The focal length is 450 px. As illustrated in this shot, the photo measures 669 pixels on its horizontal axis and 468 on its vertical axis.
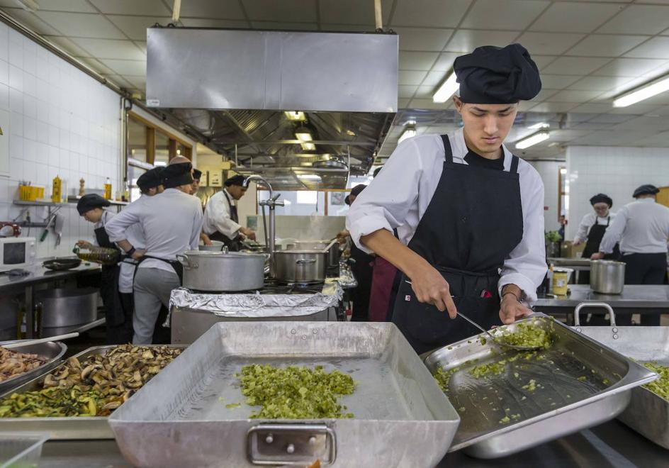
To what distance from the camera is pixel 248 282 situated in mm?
2209

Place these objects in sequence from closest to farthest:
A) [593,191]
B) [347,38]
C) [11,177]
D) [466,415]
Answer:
[466,415], [347,38], [11,177], [593,191]

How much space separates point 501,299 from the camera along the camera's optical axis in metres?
1.48

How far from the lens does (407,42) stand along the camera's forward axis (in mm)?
4621

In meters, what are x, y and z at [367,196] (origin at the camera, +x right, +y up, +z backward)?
(0.11, 0.12, -1.43)

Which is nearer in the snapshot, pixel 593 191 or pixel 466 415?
pixel 466 415

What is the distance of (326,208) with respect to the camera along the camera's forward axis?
36.4 feet

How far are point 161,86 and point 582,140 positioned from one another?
8.94 meters

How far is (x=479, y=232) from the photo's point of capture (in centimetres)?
146

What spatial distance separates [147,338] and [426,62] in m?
4.15

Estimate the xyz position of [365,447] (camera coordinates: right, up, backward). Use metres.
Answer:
(0.05, -0.32, -0.66)

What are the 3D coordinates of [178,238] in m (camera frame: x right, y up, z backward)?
(-1.20, -0.04, -3.43)

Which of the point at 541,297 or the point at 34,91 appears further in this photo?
the point at 34,91

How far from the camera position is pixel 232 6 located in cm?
386

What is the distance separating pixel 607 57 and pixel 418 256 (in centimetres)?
512

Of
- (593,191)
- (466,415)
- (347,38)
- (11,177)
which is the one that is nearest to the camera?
(466,415)

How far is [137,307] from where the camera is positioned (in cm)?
346

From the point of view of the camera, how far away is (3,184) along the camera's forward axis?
3928mm

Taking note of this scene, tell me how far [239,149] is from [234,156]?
0.10m

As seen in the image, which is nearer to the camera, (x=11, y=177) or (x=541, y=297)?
(x=541, y=297)

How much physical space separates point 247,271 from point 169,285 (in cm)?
149

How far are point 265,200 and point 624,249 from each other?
464cm

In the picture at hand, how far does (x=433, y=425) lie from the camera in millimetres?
647
